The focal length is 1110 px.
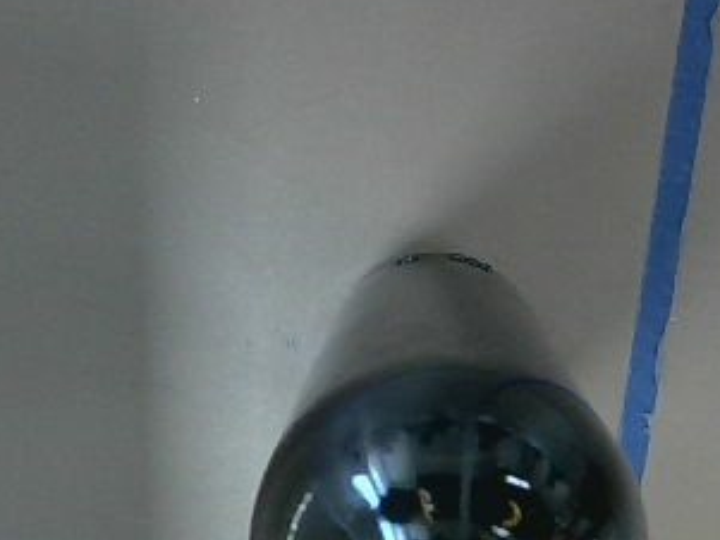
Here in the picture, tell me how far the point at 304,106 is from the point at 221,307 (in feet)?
0.219

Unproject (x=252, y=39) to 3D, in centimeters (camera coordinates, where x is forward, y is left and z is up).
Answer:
(33.4, 3.1, 6.7)

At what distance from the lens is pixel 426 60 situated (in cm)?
33.1

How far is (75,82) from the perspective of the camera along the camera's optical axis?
340 millimetres

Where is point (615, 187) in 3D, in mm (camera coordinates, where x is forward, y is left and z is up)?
(333, -76, 24)

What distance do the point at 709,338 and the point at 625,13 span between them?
9.9cm

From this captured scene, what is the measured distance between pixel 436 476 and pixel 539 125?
0.175 m

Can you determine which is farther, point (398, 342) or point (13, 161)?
point (13, 161)

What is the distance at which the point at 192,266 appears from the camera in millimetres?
347

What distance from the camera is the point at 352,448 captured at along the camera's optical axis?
7.40 inches

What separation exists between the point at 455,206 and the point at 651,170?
0.191 feet

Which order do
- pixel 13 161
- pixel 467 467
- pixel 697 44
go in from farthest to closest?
pixel 13 161 → pixel 697 44 → pixel 467 467

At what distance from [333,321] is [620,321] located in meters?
0.088

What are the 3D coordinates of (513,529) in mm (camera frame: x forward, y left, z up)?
(175, -25, -41)

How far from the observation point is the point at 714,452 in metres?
0.345

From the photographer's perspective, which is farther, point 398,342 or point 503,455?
point 398,342

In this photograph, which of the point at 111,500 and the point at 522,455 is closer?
the point at 522,455

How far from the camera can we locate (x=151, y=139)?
0.341 metres

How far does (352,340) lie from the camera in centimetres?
25.1

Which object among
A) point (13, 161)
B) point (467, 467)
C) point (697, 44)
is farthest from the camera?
point (13, 161)

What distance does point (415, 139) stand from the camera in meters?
0.335

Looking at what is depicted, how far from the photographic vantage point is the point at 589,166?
332mm
